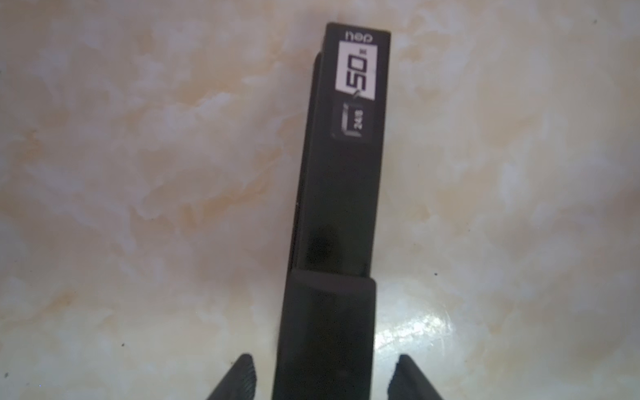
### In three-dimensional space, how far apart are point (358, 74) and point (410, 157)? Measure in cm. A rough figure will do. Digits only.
5

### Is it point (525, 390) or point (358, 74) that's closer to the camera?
point (358, 74)

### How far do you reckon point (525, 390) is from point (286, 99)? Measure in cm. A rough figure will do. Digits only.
18

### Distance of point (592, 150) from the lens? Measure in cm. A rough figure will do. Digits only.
13

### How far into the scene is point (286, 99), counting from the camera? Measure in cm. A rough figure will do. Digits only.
13

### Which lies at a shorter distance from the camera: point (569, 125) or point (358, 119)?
point (358, 119)

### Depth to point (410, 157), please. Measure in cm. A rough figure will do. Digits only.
13

